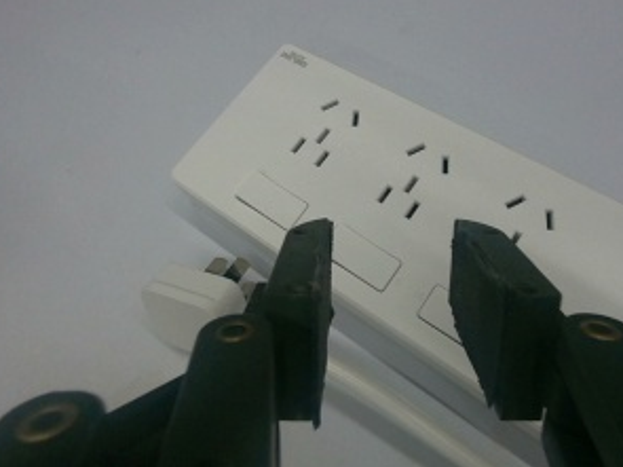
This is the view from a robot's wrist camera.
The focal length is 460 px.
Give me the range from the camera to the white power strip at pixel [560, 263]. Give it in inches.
6.0 in
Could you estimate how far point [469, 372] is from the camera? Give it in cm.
14.7 cm
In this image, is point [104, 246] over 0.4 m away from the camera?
no
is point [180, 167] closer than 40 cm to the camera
yes
